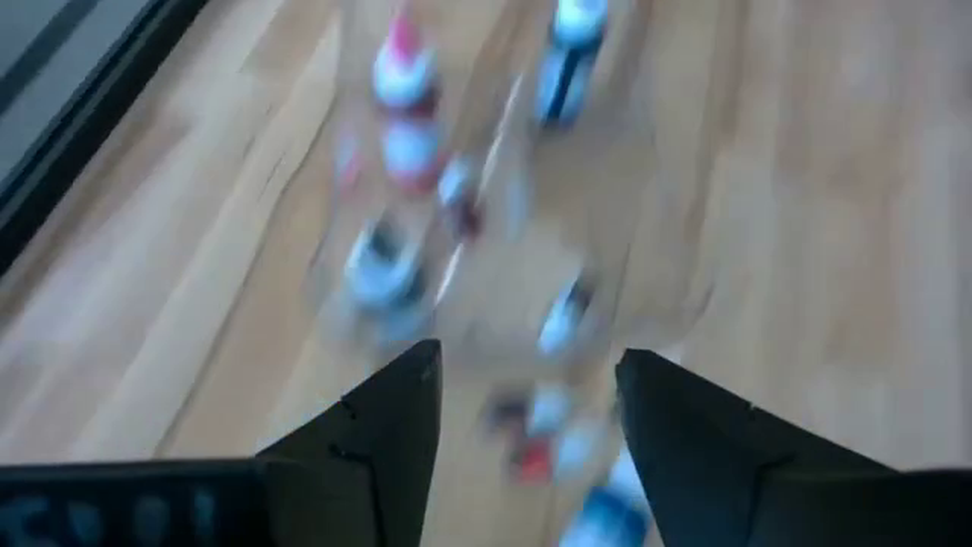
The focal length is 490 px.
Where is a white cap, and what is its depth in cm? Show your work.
Location: (571, 28)
Edge pixels: (555, 21), (605, 21)
Span in the image = 605 − 555 = 50 px
True span ≈ 2.9 cm
Depth = focal length × true span ÷ span in the image = 490 × 2.9 ÷ 50 = 28.4 cm
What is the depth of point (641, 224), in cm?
35.1
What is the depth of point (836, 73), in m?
0.43
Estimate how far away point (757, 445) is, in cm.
6.4
